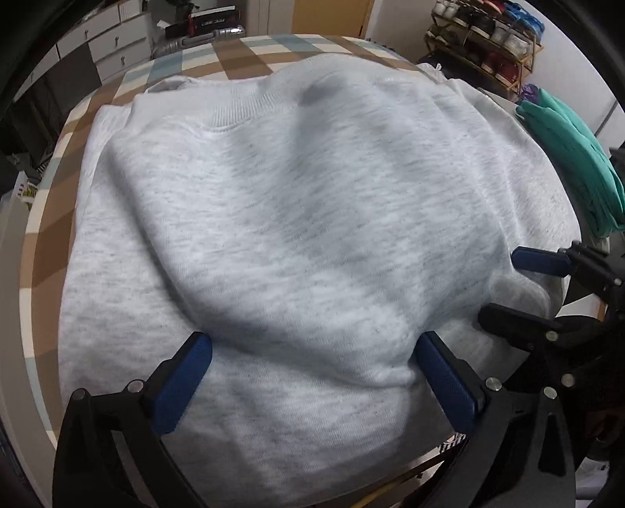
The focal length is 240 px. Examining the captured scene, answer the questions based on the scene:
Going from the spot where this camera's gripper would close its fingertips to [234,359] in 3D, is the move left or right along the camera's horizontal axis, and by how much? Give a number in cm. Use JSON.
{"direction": "left", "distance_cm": 4.2}

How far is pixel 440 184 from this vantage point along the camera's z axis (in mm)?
115

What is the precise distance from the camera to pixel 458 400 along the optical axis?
72 millimetres

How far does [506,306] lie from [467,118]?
19.9 centimetres

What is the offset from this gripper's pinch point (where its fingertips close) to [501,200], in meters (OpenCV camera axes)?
(0.168, -0.092, 0.036)

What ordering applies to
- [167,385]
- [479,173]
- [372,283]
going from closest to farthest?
[167,385]
[372,283]
[479,173]

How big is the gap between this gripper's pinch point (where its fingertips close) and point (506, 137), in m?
0.341

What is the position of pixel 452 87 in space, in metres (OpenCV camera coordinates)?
(0.198, -0.253, 0.238)

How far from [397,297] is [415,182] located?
0.061 metres

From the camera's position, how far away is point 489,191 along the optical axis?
0.168 metres

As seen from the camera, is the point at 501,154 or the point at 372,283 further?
the point at 501,154

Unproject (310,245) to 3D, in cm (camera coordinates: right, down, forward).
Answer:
(-0.2, -0.9, 10.9)

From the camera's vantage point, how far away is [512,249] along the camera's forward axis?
0.160 m

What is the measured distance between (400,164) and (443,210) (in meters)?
0.034

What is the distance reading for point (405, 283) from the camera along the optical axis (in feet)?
0.342

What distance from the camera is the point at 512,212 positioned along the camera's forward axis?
6.52 inches

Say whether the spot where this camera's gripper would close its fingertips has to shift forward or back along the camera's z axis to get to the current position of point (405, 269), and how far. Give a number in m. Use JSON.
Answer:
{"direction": "back", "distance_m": 0.025}

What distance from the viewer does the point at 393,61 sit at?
1.197 ft

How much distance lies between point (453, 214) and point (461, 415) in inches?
3.82

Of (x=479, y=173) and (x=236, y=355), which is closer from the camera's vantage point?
(x=236, y=355)

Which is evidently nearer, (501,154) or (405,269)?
(405,269)

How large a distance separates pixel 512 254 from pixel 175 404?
0.807 feet

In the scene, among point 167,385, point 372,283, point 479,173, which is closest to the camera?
point 167,385

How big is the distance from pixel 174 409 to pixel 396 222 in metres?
0.125

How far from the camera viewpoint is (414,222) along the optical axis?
110 mm

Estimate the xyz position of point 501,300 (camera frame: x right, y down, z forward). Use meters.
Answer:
(0.117, 0.023, 0.118)

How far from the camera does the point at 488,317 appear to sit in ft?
0.376
